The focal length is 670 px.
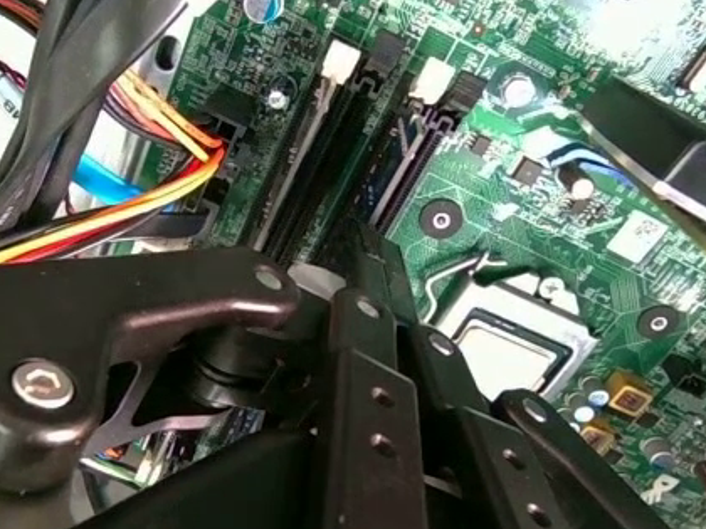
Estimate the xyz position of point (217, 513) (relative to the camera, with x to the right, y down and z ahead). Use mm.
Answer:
(-15, 28, 72)

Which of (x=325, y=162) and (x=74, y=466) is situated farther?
(x=325, y=162)

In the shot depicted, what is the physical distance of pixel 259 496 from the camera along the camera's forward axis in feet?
0.253

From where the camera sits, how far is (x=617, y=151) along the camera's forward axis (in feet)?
0.413

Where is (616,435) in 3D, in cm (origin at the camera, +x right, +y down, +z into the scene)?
(8.8, 5.8, 22.5)

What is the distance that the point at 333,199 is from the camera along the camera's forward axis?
0.581 feet

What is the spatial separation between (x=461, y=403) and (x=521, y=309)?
0.296 ft

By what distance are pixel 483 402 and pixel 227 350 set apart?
4.6cm

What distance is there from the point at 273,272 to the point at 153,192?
0.134 feet

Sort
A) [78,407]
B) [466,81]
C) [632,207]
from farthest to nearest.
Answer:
1. [632,207]
2. [466,81]
3. [78,407]

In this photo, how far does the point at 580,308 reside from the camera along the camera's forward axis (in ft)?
0.661

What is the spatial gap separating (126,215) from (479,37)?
0.307 ft

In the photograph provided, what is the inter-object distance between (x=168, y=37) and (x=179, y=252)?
7.9cm

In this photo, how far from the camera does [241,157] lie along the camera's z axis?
17.6 centimetres

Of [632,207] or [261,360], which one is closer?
[261,360]

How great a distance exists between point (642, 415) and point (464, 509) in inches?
6.08

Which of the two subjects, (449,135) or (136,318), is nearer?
(136,318)

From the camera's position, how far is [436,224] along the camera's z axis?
0.188 meters

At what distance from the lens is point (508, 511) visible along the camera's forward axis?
83 millimetres

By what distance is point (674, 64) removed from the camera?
0.169 m

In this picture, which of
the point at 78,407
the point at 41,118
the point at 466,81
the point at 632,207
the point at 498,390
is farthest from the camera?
the point at 498,390

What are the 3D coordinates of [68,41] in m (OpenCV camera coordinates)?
(-0.045, -0.035, 0.105)

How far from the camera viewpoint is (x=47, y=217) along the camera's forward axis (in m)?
0.138
